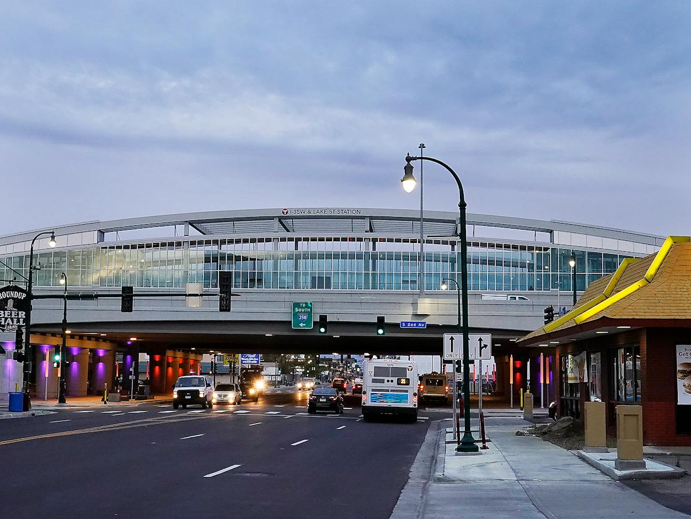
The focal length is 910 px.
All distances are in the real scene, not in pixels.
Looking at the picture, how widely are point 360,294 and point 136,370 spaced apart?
776 inches

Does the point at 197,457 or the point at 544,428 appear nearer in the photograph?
the point at 197,457

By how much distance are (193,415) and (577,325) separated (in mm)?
23572

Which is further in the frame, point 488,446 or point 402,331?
point 402,331

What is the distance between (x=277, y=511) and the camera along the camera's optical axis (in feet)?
42.5

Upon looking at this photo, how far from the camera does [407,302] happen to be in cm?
6348

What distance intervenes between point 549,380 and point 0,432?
47.2 meters

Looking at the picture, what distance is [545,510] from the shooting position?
1280 centimetres

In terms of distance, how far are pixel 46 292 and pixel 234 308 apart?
955 inches

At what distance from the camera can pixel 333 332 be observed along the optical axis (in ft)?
215

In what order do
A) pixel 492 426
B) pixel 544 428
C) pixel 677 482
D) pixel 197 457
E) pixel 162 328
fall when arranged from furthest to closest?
pixel 162 328
pixel 492 426
pixel 544 428
pixel 197 457
pixel 677 482

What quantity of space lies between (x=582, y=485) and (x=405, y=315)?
155 ft

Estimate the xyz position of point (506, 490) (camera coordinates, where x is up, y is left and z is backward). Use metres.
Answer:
(-3.85, -2.69, -15.20)

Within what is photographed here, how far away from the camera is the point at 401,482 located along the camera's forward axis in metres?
17.4

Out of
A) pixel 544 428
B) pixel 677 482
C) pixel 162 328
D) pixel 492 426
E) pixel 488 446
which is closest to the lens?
pixel 677 482

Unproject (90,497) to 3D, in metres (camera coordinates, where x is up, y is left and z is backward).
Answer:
(-3.62, 3.87, -13.70)

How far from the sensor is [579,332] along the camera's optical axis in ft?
79.3

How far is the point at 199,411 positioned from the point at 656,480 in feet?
113

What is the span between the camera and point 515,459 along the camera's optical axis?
20.7 m

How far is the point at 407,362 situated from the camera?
42.1 m

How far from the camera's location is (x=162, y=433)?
94.8ft

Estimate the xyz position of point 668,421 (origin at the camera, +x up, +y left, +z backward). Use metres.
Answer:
(-3.95, -7.89, -22.29)

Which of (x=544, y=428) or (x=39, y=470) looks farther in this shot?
(x=544, y=428)
